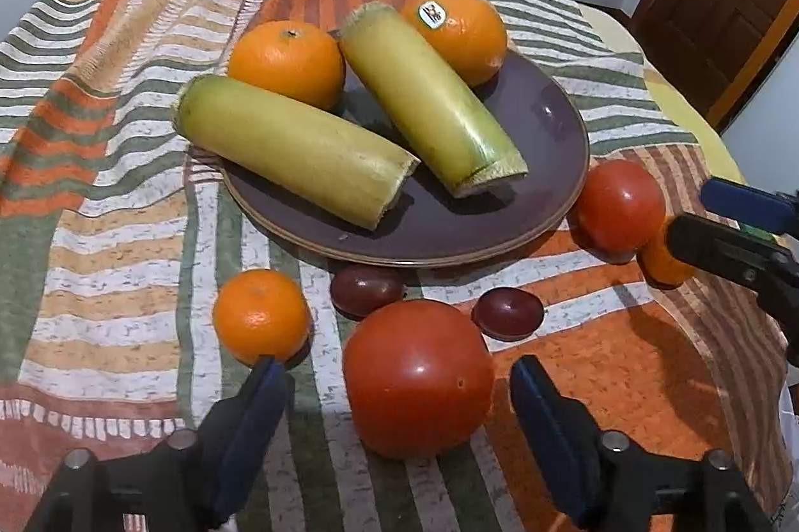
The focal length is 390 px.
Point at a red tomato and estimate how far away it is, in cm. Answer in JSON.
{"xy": [417, 365], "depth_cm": 9.8}
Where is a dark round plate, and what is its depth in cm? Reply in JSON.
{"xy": [427, 230], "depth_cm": 16.3}
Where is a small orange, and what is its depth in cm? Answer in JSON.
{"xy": [296, 59], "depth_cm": 16.6}
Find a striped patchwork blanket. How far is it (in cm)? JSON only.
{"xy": [65, 244], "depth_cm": 14.4}
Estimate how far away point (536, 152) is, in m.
0.191
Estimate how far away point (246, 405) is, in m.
0.085
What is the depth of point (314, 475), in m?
0.112
